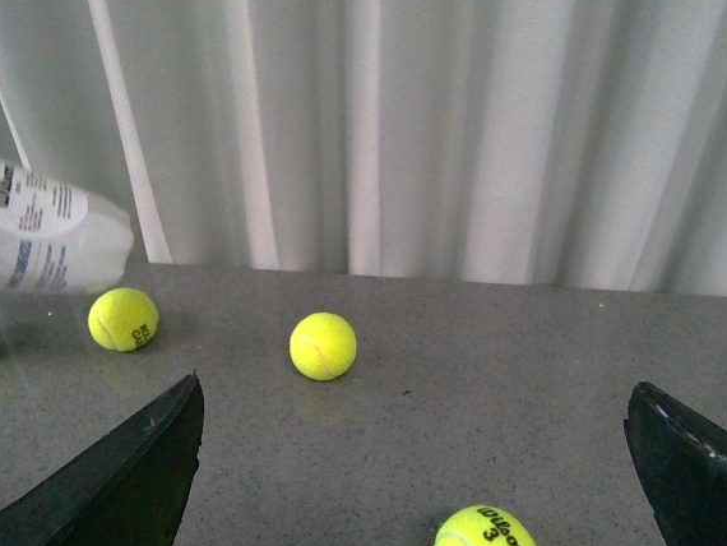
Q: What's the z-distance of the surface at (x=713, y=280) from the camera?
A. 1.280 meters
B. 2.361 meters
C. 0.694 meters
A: C
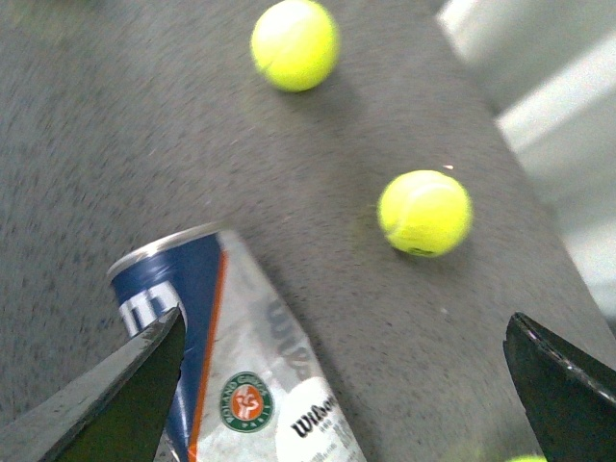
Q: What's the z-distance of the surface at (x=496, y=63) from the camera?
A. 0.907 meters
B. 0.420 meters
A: B
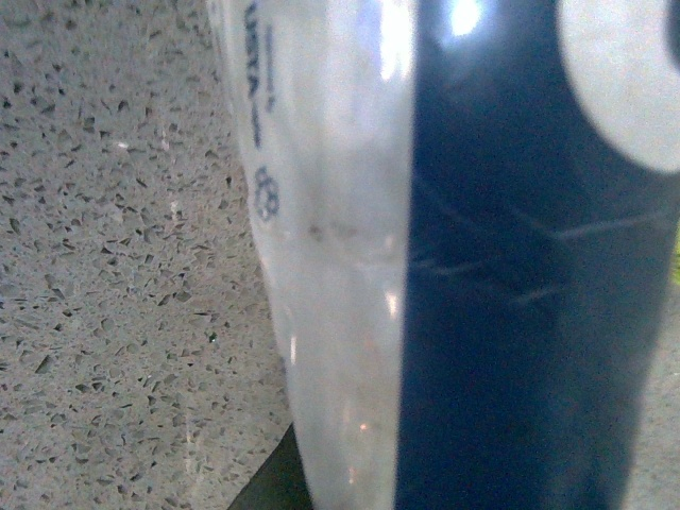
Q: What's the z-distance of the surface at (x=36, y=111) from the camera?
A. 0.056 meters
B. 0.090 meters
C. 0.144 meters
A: B
